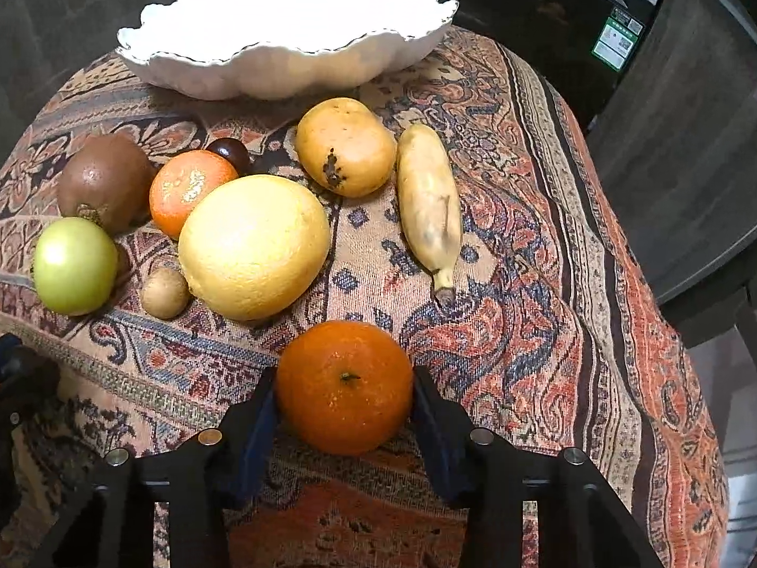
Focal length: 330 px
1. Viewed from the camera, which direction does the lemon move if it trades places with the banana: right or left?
Right.
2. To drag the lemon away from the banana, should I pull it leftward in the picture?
Yes.
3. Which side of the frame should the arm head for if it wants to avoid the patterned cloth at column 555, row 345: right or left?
Left.
